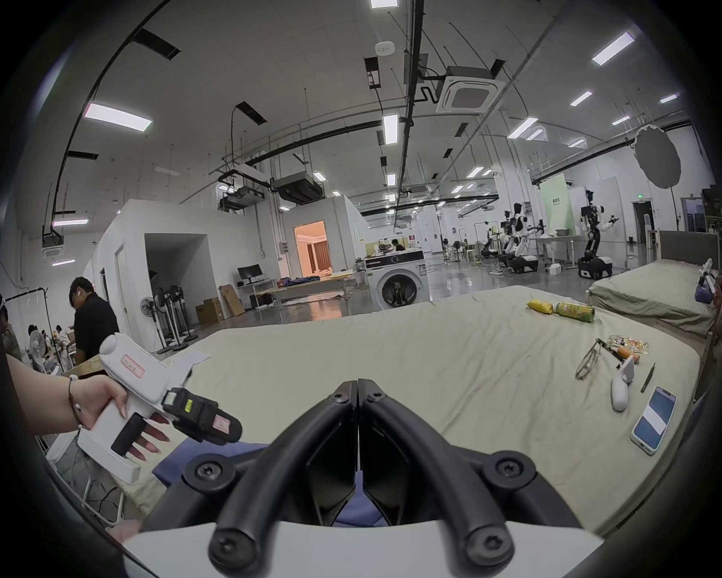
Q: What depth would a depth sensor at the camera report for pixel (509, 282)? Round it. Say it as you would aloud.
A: three hundred thirty-nine centimetres
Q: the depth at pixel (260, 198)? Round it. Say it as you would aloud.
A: five hundred ninety-three centimetres
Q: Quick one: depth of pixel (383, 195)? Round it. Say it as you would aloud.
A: eight hundred fifty-nine centimetres
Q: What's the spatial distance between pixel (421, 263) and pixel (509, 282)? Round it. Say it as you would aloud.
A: two hundred fifty-eight centimetres
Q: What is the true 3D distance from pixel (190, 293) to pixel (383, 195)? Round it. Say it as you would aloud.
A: eight hundred nine centimetres
